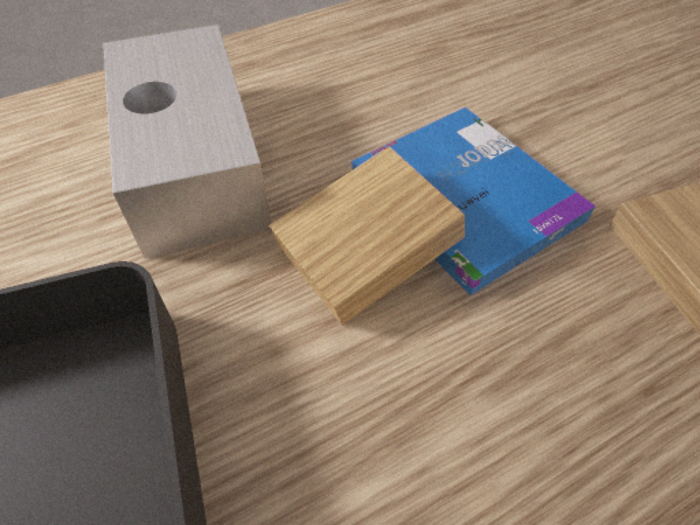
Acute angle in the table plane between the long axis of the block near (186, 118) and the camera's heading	17°
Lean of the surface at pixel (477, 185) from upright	90°
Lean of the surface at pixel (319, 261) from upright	79°
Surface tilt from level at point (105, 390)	0°
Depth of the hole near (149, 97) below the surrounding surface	20 mm
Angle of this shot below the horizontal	53°
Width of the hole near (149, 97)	34 mm
